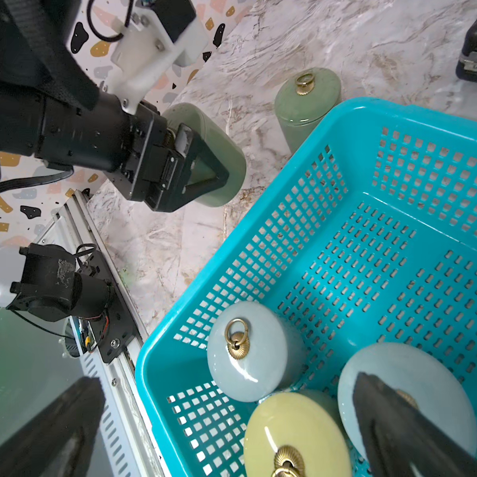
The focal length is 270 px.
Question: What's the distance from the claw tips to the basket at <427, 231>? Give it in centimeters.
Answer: 29.3 centimeters

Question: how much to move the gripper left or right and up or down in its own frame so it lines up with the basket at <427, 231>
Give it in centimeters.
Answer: 21.2 centimeters right, 3.6 centimeters down

